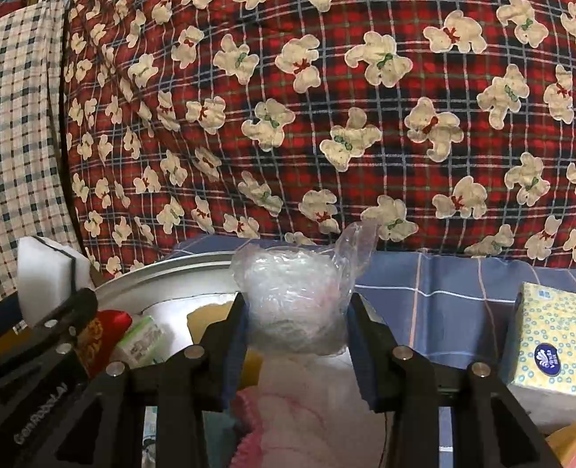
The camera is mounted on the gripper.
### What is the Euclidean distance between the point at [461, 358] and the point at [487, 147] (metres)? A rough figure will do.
0.24 metres

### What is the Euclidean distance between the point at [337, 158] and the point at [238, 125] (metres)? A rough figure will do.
0.15 metres

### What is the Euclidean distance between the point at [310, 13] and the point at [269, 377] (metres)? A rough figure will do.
0.37 metres

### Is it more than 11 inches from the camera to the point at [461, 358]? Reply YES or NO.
NO

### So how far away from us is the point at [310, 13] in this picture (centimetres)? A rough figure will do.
25 centimetres

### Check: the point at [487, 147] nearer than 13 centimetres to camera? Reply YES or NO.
NO

